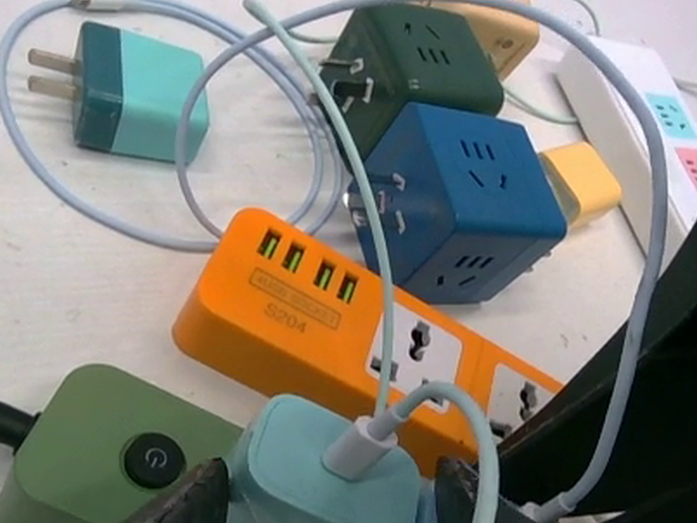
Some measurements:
Which way does the dark green cube at (400, 54) slide in the picture if it's pulled away from the light teal plug at (130, 83), right or left? Return JSON. Answer: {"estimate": "right"}
Would moving the light teal plug at (130, 83) a bit to the left, as the camera sees it, bring it sideways closer to the dark green cube at (400, 54)? Return JSON. Answer: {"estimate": "no"}
